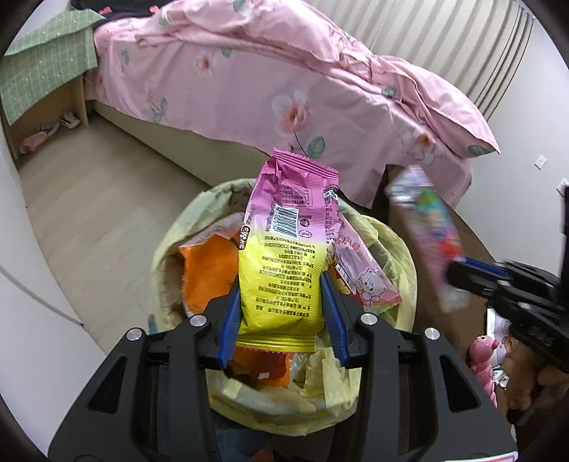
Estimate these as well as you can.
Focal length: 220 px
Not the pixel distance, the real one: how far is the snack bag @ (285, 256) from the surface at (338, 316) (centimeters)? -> 4.5 cm
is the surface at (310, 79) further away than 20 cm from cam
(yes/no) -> Yes
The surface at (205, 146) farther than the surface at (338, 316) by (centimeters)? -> 57.9 cm
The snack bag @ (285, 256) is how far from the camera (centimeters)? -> 11.5 cm
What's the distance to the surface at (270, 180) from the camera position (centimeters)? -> 13.9 cm
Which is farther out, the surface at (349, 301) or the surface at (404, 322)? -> The surface at (404, 322)
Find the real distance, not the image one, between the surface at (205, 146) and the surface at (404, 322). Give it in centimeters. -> 71.3 cm
